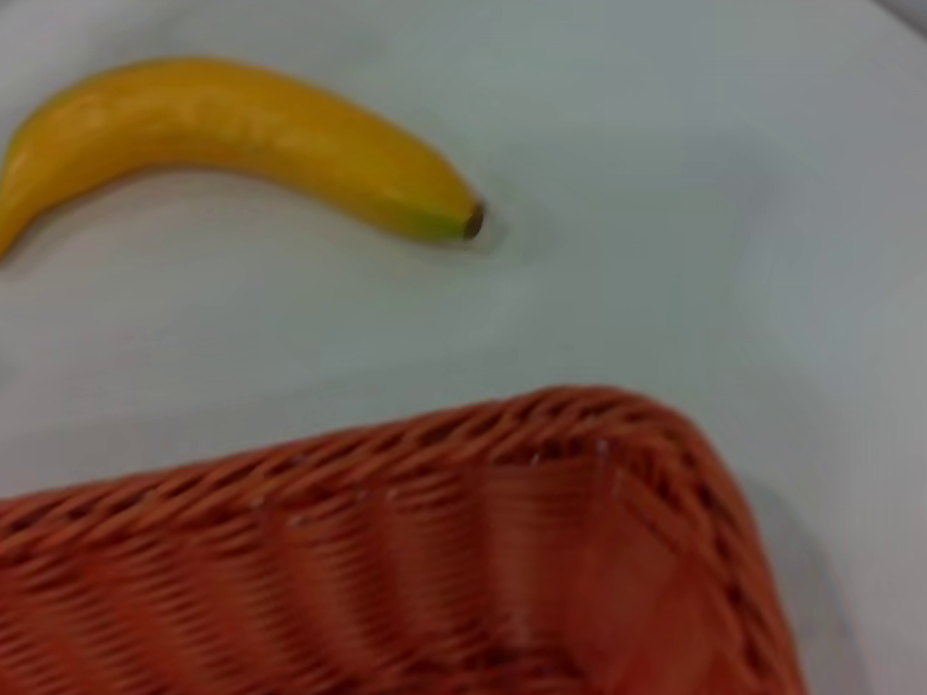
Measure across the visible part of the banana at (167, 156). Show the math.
Real span ≈ 13.8 cm
Opposite edges: (2, 165), (427, 143)
Span in the image = √((427 - 2)² + (165 - 143)²) = 426 px
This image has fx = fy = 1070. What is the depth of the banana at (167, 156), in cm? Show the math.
Distance from the camera = focal length · real span / span in the image = 1070 · 13.8 / 426 = 34.7 cm
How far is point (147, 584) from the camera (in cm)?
25.3
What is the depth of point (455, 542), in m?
0.262
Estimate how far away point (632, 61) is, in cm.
39.8
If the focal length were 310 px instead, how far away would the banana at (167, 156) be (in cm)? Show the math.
Distance from the camera = focal length · real span / span in the image = 310 · 13.8 / 426 = 10.0 cm
